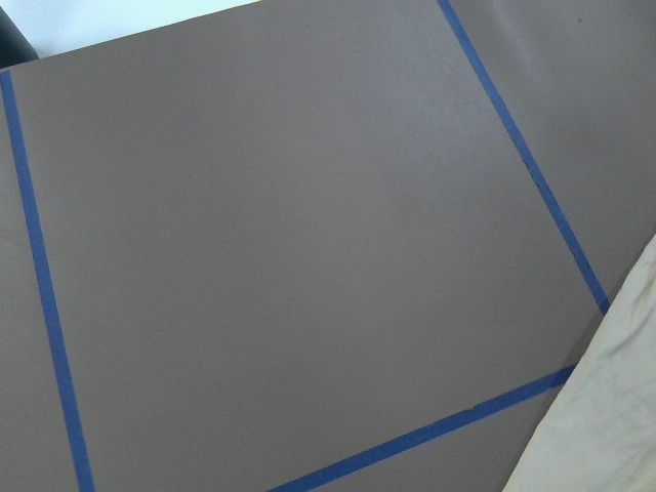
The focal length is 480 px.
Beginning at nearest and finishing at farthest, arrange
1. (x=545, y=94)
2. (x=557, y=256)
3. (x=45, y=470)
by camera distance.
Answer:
(x=45, y=470) < (x=557, y=256) < (x=545, y=94)

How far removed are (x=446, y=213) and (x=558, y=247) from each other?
0.300 feet

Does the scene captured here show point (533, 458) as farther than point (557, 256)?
No

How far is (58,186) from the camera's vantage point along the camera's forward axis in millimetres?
376

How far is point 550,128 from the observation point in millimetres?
411

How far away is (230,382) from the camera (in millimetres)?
335

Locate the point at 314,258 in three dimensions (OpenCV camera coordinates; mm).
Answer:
(-11, 8, 366)

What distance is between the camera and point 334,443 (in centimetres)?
32.5

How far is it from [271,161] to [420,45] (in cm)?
17.8

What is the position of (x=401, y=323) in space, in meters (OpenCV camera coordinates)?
(0.054, 0.055, 0.353)

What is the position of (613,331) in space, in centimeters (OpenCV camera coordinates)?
(21.2, 6.2, 35.4)

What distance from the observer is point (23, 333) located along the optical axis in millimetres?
339

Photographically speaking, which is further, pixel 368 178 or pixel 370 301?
pixel 368 178

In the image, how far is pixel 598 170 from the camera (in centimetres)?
40.0

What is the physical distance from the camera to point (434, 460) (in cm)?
32.4

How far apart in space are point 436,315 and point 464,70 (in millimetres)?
225

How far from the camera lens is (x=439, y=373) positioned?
0.34 m

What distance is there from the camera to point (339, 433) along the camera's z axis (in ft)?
1.07

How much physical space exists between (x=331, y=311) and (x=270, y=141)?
150 mm

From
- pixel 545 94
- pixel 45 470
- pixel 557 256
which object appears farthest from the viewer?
pixel 545 94

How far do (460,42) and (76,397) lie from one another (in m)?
0.43

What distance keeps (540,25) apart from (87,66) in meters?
0.41
